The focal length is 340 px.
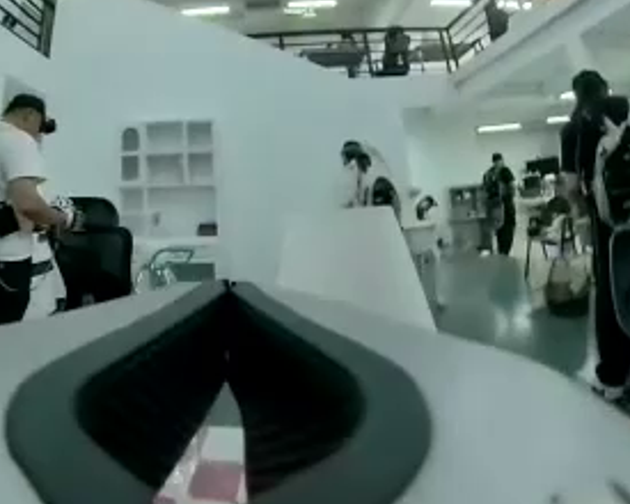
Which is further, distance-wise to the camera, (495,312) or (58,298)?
(495,312)

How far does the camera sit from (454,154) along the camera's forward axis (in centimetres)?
577.9

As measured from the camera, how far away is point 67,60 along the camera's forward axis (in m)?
2.531

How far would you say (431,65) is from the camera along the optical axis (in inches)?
194.46

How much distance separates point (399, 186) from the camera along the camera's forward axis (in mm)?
3420

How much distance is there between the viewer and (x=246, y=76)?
9.470 feet

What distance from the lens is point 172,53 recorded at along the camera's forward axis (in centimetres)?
270.0

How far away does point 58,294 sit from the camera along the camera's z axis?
7.488ft

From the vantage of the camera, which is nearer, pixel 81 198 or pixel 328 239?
pixel 328 239

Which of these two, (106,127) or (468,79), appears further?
(468,79)

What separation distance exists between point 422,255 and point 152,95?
112.40 inches

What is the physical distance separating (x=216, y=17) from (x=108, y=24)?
4208 mm

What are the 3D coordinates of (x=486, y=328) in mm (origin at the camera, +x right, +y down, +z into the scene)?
(1222, 595, 2604)

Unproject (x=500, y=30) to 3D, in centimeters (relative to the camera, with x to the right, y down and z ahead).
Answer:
(277.7, -277.8, 405.0)

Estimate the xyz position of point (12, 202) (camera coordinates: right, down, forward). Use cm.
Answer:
(-109.6, -9.2, 99.0)

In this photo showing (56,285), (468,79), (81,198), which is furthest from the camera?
(468,79)

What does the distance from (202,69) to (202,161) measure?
2.960 feet

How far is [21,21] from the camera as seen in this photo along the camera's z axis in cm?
209.4

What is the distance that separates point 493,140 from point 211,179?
5.450 m

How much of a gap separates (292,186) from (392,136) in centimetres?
113.2

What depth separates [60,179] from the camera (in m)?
2.724

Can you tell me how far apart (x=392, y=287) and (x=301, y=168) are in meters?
2.838

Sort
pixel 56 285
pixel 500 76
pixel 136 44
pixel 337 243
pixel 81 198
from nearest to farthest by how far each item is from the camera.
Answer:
1. pixel 337 243
2. pixel 81 198
3. pixel 56 285
4. pixel 136 44
5. pixel 500 76
